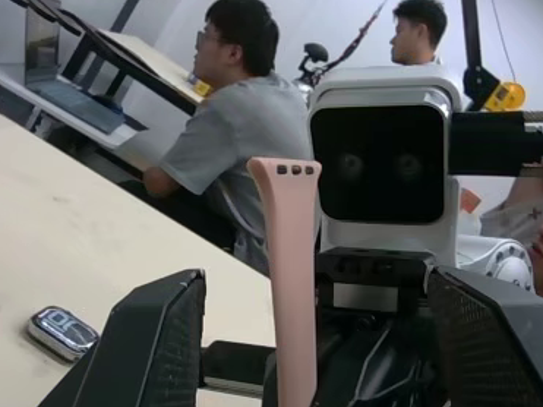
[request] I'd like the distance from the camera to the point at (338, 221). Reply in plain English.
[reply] About 19.2 cm from the camera.
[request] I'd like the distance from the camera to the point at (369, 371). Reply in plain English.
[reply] About 13.5 cm from the camera.
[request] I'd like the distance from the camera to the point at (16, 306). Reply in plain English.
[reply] About 32.0 cm from the camera.
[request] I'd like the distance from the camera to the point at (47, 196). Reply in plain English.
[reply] About 47.5 cm from the camera.
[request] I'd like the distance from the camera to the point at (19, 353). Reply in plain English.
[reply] About 28.8 cm from the camera.
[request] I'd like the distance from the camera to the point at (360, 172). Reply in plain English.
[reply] About 18.2 cm from the camera.
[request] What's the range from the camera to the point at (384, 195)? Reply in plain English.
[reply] It's about 18.2 cm away.
